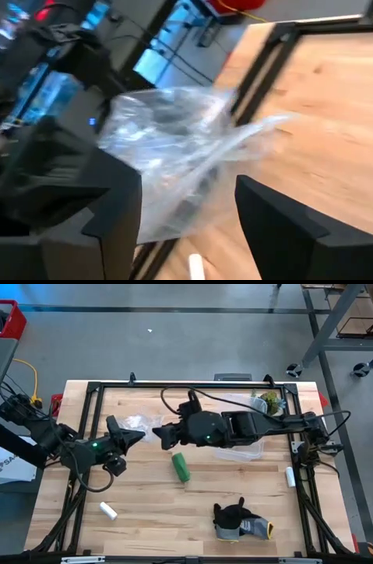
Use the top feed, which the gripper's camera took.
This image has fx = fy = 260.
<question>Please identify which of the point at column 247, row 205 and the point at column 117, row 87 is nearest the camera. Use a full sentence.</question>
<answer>Weighing the point at column 247, row 205 against the point at column 117, row 87 for camera distance, the nearer is the point at column 247, row 205.</answer>
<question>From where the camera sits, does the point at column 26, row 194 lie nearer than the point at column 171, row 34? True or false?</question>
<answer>true</answer>
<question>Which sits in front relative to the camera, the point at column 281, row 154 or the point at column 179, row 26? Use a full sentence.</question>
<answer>For the point at column 281, row 154 versus the point at column 179, row 26, closer to the camera is the point at column 281, row 154.</answer>
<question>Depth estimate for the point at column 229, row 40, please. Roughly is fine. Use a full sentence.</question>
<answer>The range from the camera to the point at column 229, row 40 is 85 inches.</answer>
